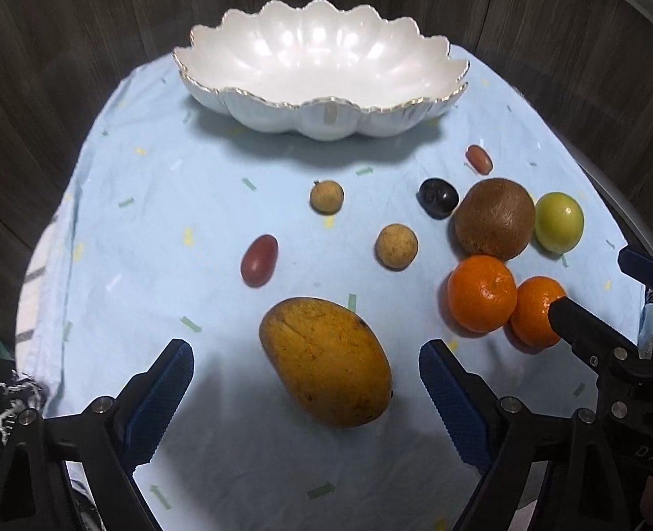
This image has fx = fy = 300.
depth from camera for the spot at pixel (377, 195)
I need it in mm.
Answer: 217 mm.
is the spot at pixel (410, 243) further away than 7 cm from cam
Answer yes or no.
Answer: Yes
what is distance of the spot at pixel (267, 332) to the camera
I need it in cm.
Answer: Somewhere near 14.6 cm.
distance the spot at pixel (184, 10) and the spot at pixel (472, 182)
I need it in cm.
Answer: About 53.2 cm apart.
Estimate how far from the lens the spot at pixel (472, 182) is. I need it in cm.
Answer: Approximately 23.2 cm.
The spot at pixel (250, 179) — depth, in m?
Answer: Close to 0.217 m.
